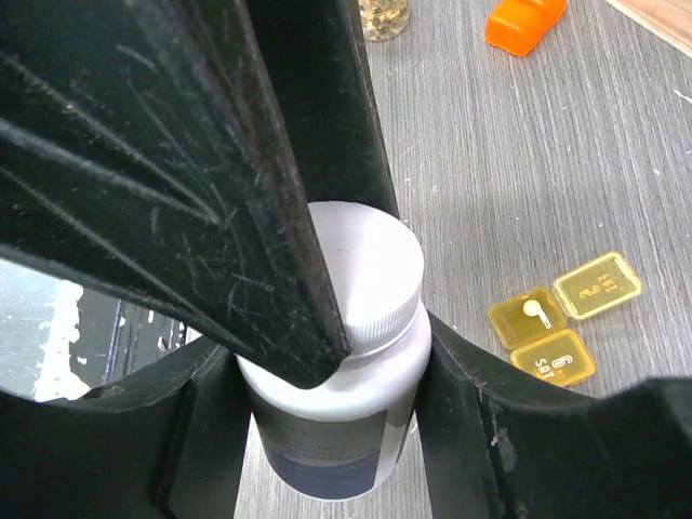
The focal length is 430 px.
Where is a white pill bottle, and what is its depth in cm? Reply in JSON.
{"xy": [332, 437], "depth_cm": 9.9}
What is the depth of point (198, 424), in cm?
8.5
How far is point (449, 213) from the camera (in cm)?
31.2
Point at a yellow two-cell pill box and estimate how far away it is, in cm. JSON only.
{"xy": [607, 281], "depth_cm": 24.5}
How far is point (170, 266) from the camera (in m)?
0.068
